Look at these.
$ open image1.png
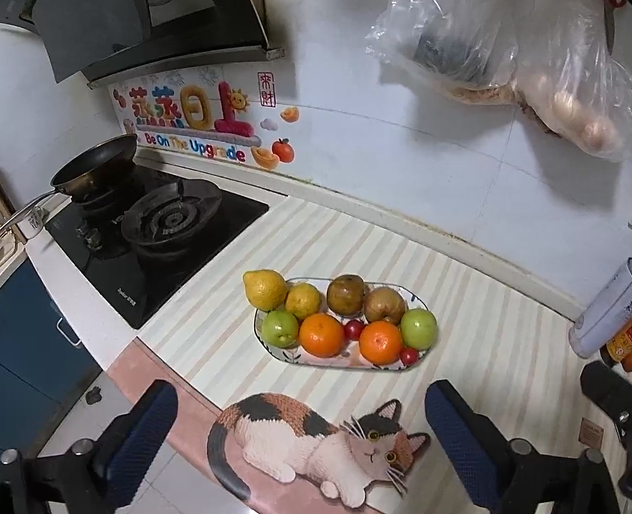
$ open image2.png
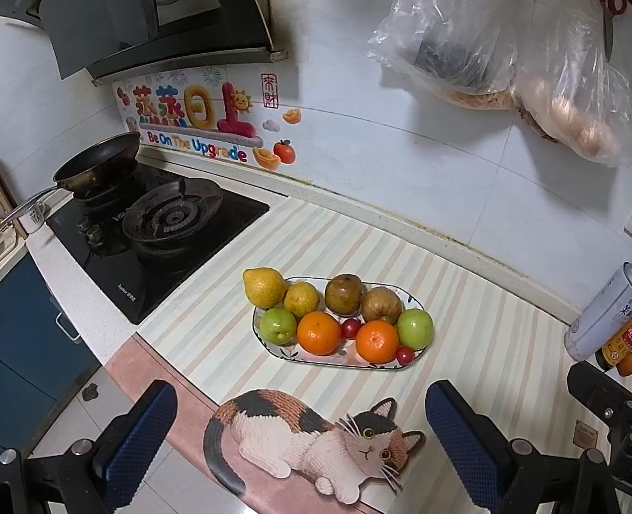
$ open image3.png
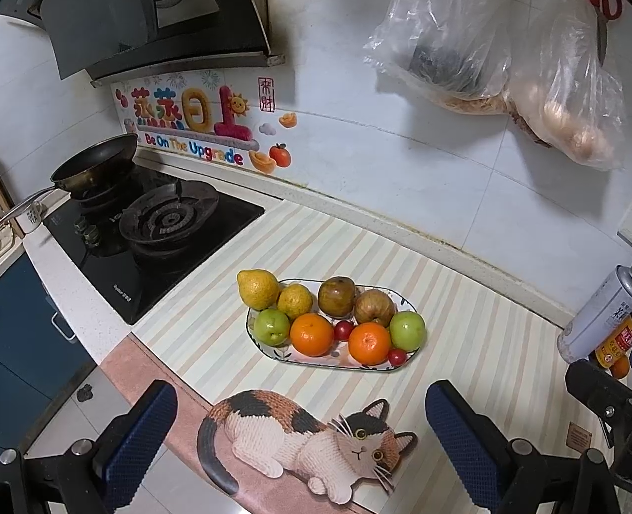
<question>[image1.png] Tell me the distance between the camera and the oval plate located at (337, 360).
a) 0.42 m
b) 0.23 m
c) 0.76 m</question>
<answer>a</answer>
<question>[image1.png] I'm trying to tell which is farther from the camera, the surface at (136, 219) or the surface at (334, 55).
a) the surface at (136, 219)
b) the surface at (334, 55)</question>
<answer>a</answer>
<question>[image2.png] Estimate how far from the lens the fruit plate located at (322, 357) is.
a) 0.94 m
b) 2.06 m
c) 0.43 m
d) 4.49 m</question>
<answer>c</answer>
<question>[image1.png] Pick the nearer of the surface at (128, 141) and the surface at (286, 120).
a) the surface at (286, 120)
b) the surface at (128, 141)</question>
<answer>a</answer>
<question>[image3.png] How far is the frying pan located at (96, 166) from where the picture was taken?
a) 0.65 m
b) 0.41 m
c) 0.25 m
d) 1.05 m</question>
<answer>a</answer>
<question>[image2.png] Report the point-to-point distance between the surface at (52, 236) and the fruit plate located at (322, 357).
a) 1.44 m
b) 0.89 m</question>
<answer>b</answer>
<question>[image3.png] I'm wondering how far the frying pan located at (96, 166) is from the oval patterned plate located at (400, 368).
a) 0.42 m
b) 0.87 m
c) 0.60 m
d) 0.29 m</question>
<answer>b</answer>
